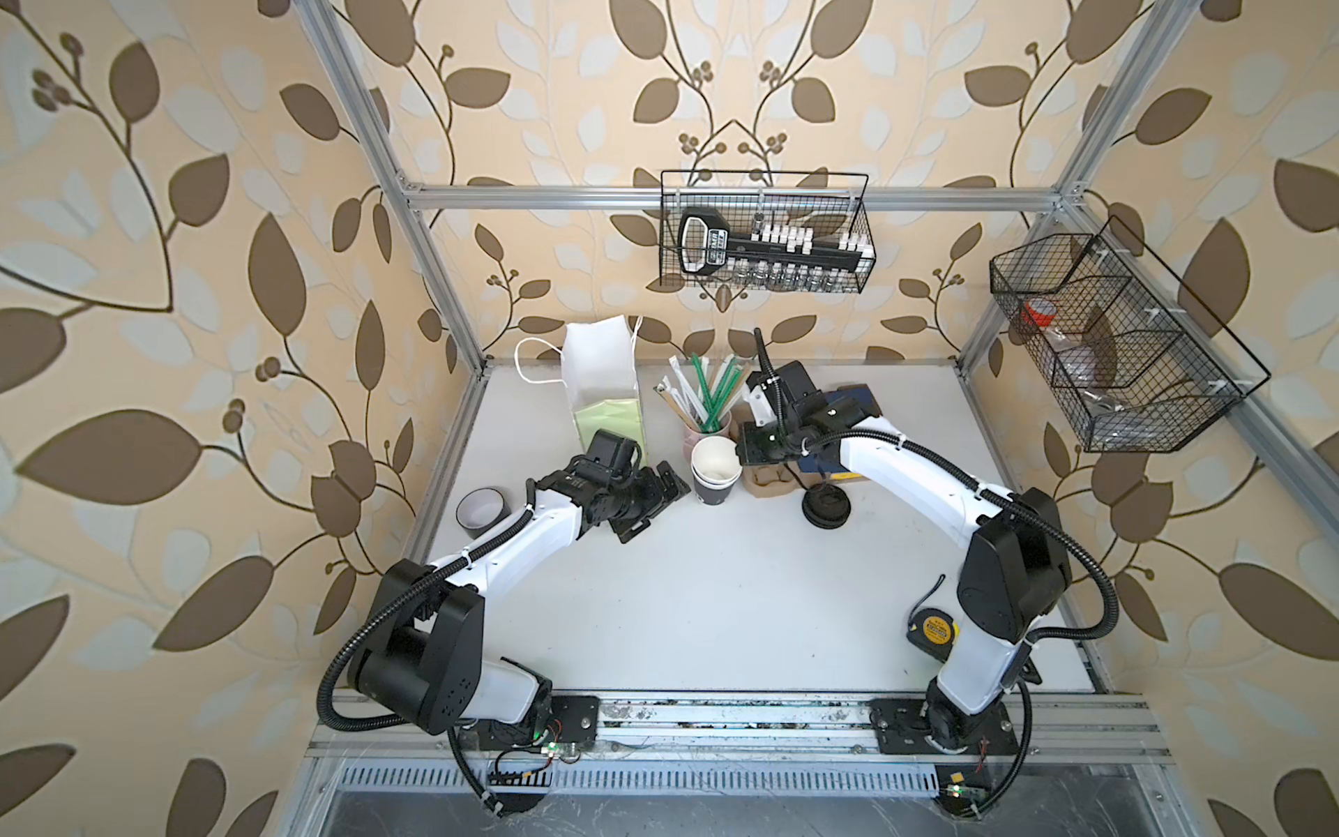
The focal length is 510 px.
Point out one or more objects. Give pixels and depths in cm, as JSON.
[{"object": "black plastic cup lid", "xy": [825, 506], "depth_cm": 96.3}, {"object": "red item in basket", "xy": [1038, 312], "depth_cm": 89.0}, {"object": "aluminium base rail", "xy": [1078, 747], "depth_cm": 74.1}, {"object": "white wrapped straw", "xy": [692, 394], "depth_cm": 98.0}, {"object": "black tool in basket", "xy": [706, 247], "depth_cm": 86.1}]
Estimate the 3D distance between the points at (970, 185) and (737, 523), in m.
0.746
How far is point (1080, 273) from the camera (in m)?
0.856
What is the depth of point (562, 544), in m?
0.589
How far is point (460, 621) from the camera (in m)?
0.426
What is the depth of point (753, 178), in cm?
91.9
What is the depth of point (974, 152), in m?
0.882
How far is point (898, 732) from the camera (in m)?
0.744
